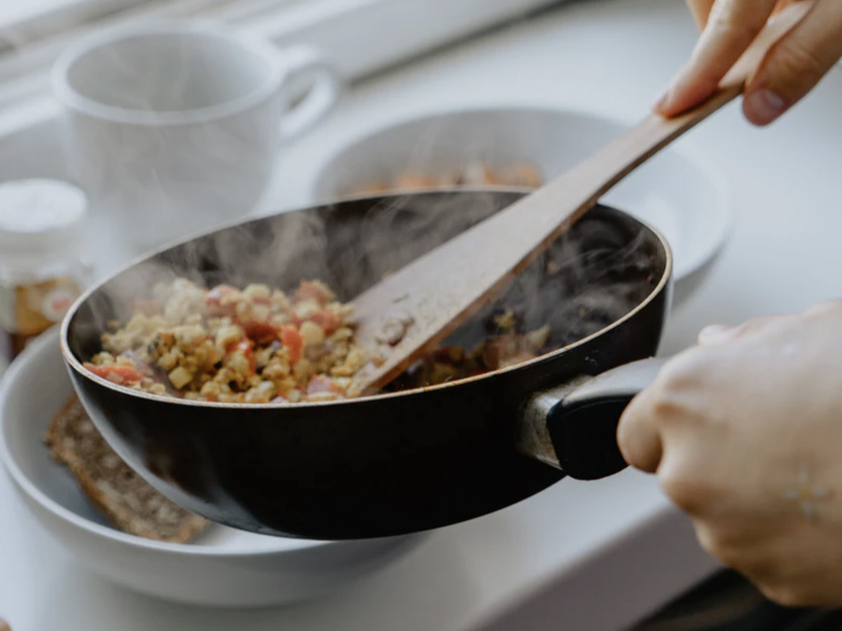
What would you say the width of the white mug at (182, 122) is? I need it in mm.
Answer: 99 millimetres.
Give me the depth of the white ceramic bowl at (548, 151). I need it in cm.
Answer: 88.2 centimetres.
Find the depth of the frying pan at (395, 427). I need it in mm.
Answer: 552 millimetres.
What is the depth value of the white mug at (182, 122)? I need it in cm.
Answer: 76.1 centimetres.
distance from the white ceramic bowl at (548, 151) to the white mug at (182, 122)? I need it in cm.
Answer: 20.5 centimetres.
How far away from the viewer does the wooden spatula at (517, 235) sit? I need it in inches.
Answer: 25.7 inches.
